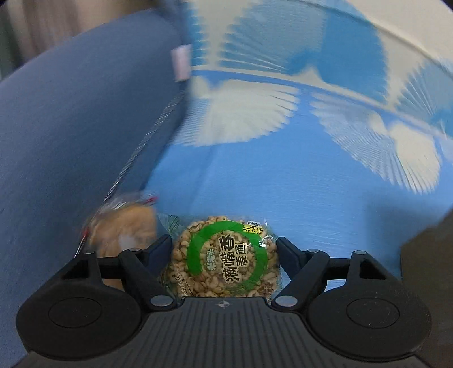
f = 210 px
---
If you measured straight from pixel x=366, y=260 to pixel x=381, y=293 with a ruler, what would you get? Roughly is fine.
1 inch.
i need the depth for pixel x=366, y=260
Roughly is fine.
3 inches.
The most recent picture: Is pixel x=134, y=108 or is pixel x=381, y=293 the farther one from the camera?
Pixel x=134, y=108.
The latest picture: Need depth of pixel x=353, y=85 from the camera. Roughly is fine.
11 inches.
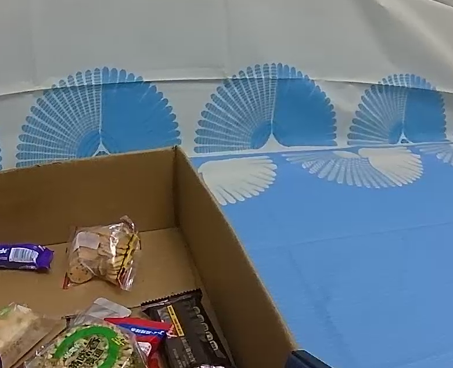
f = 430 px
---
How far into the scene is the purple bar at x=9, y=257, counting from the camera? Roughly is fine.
17 inches.
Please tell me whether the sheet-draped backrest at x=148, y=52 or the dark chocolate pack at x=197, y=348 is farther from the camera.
The sheet-draped backrest.
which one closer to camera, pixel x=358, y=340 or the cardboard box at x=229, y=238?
The cardboard box at x=229, y=238.
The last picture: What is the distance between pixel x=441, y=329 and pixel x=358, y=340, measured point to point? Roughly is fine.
4 inches.
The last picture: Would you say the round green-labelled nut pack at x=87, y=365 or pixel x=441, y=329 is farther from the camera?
Pixel x=441, y=329.
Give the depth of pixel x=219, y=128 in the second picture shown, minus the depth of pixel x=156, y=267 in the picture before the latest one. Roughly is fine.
26 inches.
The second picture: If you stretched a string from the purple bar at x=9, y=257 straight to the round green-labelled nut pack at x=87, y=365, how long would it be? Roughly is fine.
9 inches.
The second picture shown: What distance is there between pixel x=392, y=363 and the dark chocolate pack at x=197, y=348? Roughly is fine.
7 inches.
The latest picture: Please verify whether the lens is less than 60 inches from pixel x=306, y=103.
Yes.
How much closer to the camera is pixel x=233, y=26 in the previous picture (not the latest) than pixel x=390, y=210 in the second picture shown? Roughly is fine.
14 inches.
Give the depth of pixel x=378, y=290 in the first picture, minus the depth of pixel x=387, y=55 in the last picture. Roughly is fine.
-30 inches.
